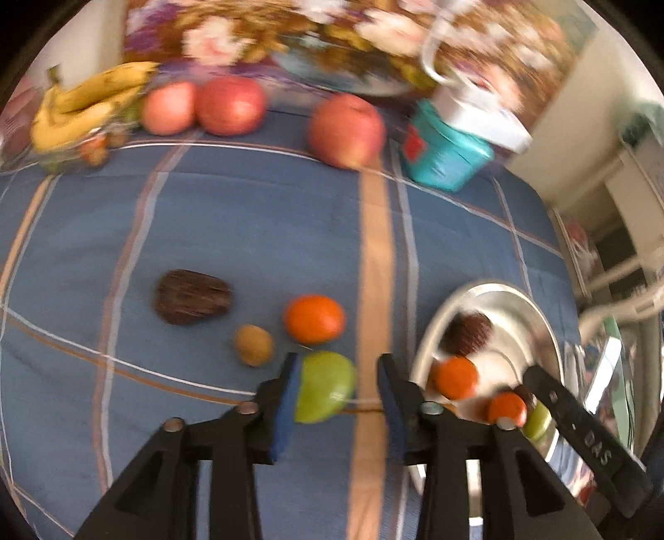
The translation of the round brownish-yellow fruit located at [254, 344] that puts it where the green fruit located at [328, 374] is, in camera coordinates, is 5 centimetres right, 2 centimetres down and 1 centimetre back.
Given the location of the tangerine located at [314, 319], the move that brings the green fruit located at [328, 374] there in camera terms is 1 centimetre left, 3 centimetres up and 1 centimetre forward.
